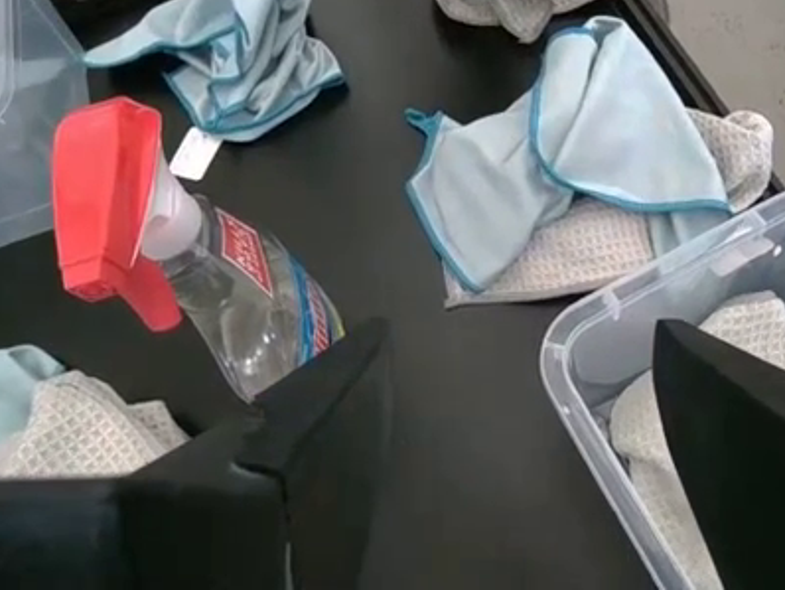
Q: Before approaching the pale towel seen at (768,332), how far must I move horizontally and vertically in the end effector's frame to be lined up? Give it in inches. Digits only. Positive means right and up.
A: 6, -5
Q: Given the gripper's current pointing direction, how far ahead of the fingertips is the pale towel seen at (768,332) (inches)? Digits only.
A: 9
